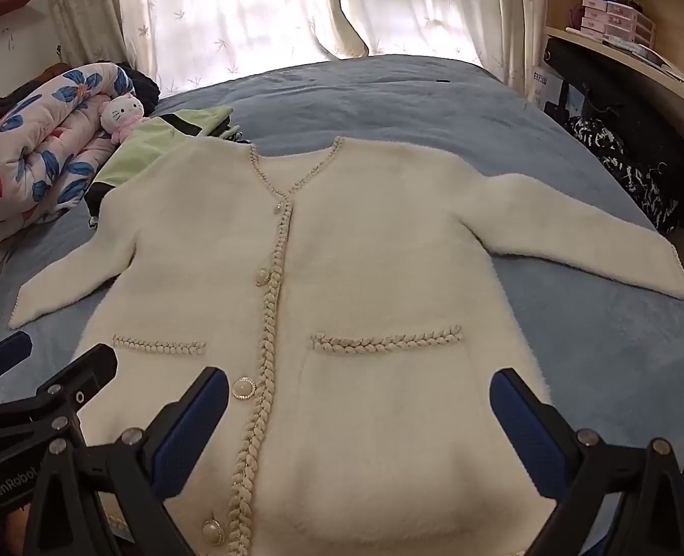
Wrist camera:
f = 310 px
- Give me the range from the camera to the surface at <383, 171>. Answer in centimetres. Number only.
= 47.7
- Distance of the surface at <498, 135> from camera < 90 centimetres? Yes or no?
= Yes.
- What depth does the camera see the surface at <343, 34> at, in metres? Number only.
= 1.001
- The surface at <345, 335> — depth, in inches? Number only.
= 11.6
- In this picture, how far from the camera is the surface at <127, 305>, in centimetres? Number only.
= 34.9
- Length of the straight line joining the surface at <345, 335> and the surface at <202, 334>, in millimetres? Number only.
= 155
